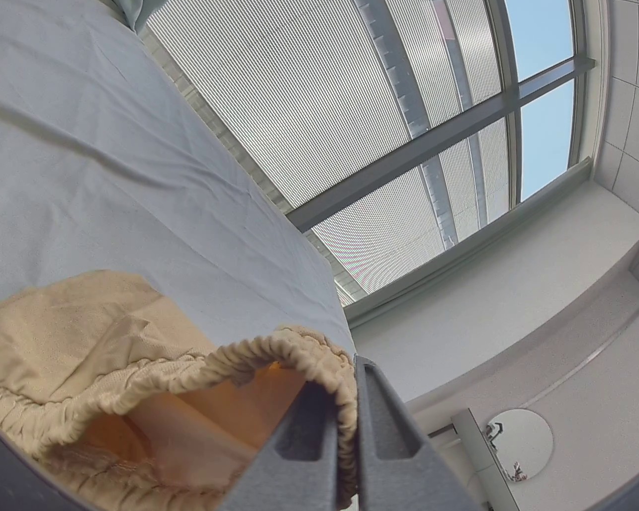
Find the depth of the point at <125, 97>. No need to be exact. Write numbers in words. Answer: Twenty-one inches.
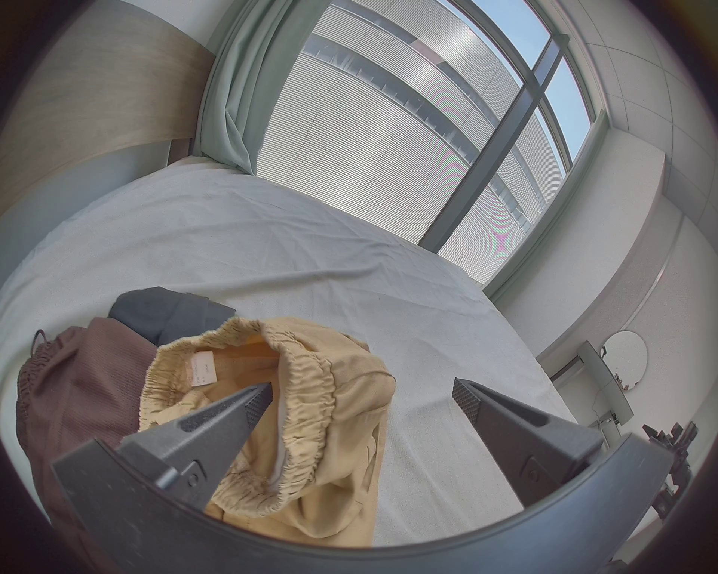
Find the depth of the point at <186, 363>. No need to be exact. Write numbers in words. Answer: Five inches.
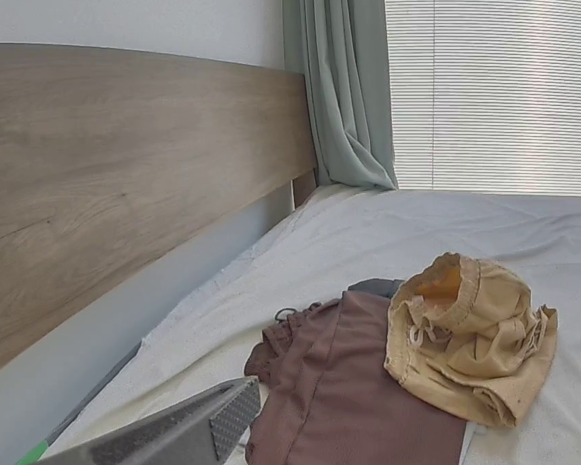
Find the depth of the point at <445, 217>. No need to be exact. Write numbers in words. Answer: Forty-one inches.
